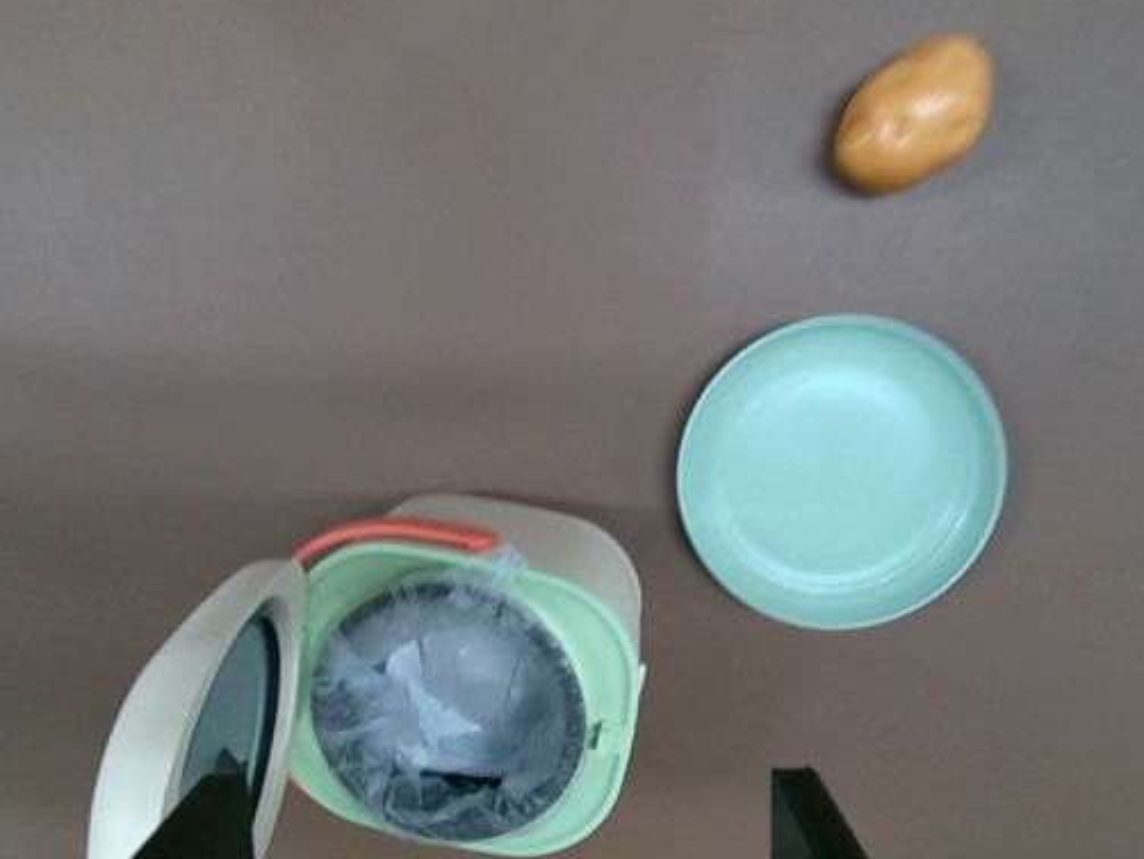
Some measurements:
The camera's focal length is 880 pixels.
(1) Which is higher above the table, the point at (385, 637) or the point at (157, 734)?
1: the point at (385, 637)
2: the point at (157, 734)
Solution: 2: the point at (157, 734)
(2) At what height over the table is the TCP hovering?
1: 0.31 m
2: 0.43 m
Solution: 2: 0.43 m
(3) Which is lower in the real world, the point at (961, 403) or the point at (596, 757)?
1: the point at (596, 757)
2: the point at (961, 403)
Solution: 2: the point at (961, 403)
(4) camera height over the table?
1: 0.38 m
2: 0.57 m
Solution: 2: 0.57 m
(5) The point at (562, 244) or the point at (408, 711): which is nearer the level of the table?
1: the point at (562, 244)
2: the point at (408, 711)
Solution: 1: the point at (562, 244)
